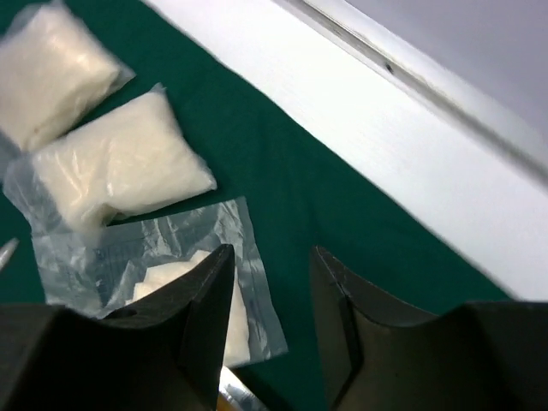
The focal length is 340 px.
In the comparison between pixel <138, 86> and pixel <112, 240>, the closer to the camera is pixel <112, 240>.
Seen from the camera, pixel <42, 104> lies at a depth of 231 millimeters.
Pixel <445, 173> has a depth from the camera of 220 millimeters.
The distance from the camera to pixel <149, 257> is 214 millimeters.
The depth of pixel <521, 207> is 211 millimeters.
